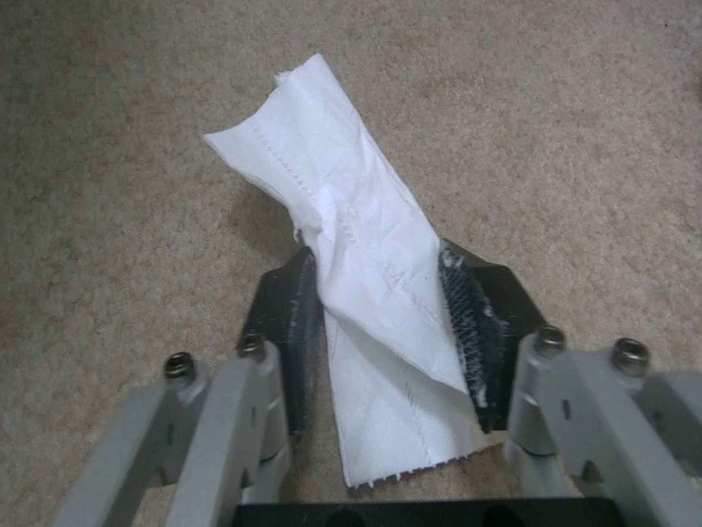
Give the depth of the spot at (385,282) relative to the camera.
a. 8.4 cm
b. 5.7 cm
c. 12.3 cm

c.

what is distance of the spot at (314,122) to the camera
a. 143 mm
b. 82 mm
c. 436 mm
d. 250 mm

a.

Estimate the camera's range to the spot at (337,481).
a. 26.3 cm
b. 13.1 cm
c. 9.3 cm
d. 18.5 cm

b.

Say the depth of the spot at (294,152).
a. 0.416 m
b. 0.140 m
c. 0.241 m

b.

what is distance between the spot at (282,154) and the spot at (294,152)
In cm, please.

0.5 cm

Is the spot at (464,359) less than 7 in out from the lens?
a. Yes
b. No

a.

